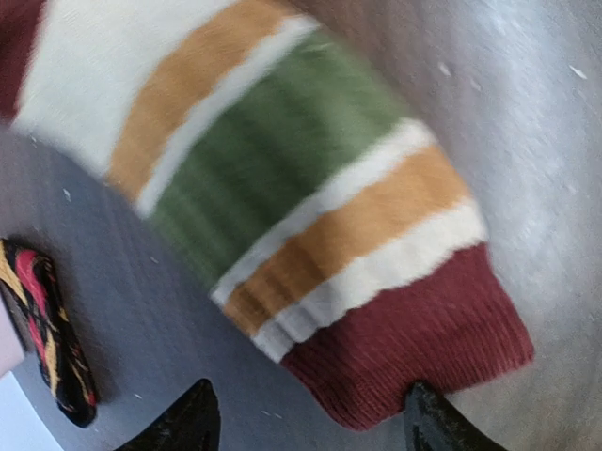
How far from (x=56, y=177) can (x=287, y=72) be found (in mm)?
134

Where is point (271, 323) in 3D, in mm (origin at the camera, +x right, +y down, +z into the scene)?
(-12, 27, 95)

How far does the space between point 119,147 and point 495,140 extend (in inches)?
4.82

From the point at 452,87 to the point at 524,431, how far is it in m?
0.125

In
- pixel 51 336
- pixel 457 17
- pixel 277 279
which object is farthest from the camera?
pixel 51 336

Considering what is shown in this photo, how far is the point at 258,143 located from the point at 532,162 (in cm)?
7.2

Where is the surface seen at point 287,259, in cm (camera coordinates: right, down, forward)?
(-0.6, 0.7, 8.7)

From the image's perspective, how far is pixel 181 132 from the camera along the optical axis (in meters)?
0.088

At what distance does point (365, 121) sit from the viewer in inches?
2.83

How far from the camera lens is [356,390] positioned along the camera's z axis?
0.303 feet

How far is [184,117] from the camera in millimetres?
86

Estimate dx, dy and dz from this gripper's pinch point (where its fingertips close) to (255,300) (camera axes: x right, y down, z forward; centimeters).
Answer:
(-1.7, -3.3, 0.1)

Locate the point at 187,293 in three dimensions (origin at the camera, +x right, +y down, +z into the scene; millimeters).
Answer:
(-46, 22, 114)

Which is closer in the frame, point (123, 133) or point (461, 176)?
point (461, 176)

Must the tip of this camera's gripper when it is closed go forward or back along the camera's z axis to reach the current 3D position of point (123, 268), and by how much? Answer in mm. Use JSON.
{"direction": "forward", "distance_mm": 30}

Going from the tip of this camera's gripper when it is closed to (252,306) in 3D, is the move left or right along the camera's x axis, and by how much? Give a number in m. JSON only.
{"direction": "left", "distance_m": 0.019}

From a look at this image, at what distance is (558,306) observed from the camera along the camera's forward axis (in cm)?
7.3

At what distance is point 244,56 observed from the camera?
7.5cm

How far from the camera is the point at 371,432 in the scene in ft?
0.354

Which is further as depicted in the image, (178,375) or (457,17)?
(178,375)

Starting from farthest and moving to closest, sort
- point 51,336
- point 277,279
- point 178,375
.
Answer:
1. point 51,336
2. point 178,375
3. point 277,279

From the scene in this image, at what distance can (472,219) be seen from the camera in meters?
0.074

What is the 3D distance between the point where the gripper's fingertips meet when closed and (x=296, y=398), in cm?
2.4

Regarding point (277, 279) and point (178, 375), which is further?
point (178, 375)

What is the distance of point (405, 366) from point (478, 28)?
9.6cm

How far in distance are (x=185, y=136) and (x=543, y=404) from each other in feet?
0.504

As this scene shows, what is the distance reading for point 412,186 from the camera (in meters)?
0.073
